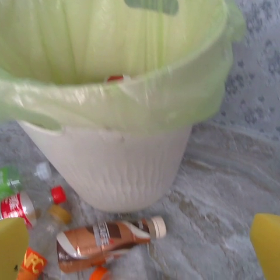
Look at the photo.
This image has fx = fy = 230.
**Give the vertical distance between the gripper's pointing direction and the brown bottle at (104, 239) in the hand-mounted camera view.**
7.6 in down

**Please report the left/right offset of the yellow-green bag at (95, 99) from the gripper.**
1.2 in to the left

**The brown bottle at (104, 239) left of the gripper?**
yes

